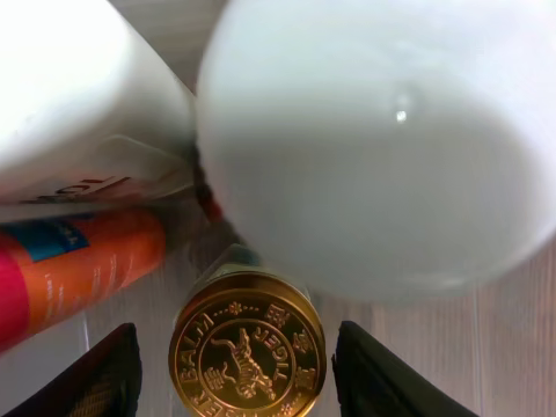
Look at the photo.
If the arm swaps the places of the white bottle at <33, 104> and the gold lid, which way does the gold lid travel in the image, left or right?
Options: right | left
left
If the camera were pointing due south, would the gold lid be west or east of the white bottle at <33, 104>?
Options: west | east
west
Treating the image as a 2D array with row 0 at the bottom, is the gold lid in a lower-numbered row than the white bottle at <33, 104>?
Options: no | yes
yes
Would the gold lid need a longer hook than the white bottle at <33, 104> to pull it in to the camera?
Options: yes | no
yes
